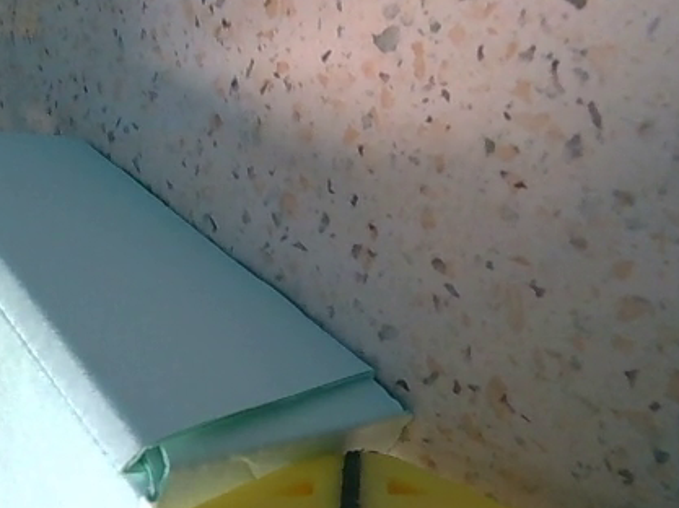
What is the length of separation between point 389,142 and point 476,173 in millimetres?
15

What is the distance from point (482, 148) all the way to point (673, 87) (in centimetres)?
2.3

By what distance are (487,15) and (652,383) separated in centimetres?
4.8

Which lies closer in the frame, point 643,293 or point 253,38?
point 643,293

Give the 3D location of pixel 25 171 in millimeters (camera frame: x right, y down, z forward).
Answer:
(-63, -16, 126)

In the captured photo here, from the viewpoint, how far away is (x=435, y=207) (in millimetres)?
89

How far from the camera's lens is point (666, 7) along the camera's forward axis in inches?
2.58

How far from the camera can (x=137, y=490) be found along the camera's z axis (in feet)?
0.24

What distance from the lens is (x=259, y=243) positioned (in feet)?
0.38

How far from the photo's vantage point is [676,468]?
0.07 meters

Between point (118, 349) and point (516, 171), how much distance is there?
5.7 cm

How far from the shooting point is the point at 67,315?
0.09m

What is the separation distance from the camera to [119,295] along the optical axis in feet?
0.32

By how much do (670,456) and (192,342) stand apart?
6.3 cm

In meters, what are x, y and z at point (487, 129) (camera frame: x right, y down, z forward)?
(0.019, -0.016, 0.082)

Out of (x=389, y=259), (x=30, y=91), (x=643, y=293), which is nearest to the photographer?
(x=643, y=293)

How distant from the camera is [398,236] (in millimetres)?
94

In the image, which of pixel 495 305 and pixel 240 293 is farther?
pixel 240 293

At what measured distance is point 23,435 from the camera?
95mm

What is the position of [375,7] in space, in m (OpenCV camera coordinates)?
(0.005, -0.035, 0.091)

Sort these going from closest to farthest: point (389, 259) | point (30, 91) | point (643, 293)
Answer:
point (643, 293) → point (389, 259) → point (30, 91)

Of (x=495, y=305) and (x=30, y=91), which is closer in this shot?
(x=495, y=305)

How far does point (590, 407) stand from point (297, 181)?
0.06 meters
